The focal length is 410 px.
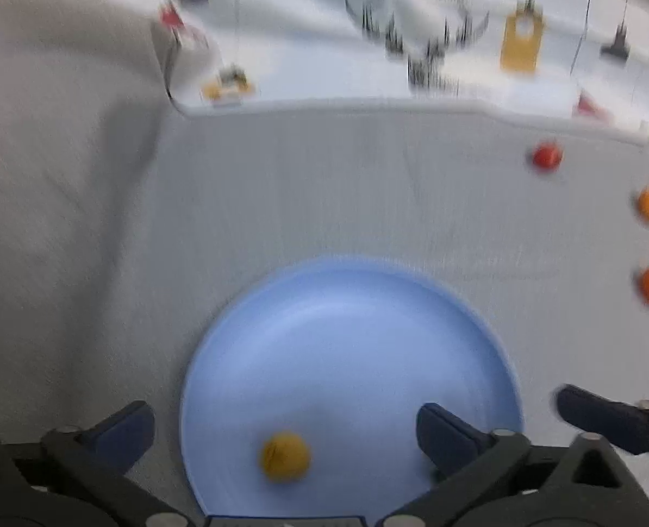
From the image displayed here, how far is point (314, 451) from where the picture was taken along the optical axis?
20.7cm

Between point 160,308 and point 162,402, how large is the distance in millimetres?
65

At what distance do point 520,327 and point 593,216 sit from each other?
182 millimetres

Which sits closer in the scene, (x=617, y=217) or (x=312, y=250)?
(x=312, y=250)

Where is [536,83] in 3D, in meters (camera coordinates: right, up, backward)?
(0.297, 0.256, -0.468)

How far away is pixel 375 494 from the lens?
197mm

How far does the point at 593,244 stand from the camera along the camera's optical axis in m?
0.328

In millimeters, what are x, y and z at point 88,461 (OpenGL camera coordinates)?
(-51, -42, -69)

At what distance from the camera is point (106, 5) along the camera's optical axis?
0.219m

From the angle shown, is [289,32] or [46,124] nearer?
[46,124]

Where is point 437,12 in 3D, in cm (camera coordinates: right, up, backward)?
(14.8, 32.0, -42.7)

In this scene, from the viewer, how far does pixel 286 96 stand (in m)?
0.408

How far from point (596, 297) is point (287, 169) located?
0.293m

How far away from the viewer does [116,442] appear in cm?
9.7

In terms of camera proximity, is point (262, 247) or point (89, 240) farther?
point (262, 247)

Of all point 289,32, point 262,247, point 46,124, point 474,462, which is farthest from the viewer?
point 289,32

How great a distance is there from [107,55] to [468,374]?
0.331 m

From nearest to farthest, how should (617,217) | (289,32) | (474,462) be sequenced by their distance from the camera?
(474,462) < (617,217) < (289,32)

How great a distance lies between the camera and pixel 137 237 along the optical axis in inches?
10.89

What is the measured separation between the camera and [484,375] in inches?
9.23

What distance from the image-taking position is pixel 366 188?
1.106 feet

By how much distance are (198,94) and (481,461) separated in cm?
43.1

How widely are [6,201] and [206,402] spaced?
0.505 feet
